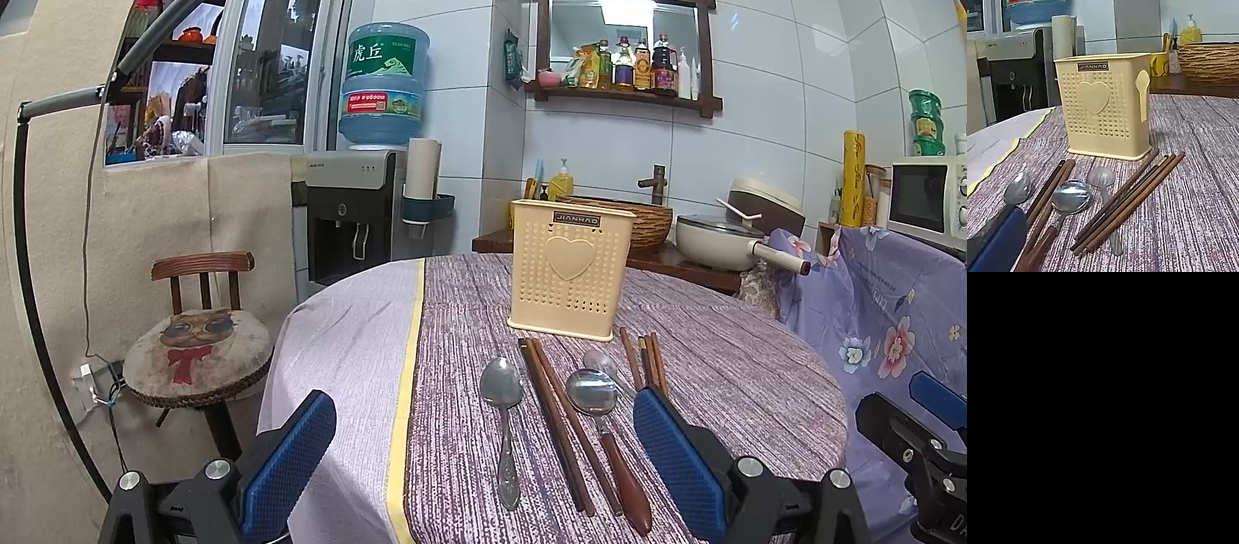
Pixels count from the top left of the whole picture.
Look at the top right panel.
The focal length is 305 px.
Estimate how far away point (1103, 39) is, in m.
1.18
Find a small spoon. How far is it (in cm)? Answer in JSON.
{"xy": [1106, 200], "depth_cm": 33.3}
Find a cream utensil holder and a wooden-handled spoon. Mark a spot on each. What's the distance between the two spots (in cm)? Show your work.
Cream utensil holder: pixel (1106, 106), depth ≈ 44.2 cm
Wooden-handled spoon: pixel (1072, 197), depth ≈ 31.6 cm
Gap across the image ≈ 10.7 cm
Depth gap = 44.2 − 31.6 = 12.6 cm
Straight-line distance = √(gap across the image² + depth gap²) = √(10.7² + 12.6²) = 16.5 cm
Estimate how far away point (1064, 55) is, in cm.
102.4
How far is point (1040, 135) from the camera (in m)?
0.59
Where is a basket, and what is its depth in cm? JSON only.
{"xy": [1226, 63], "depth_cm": 95.5}
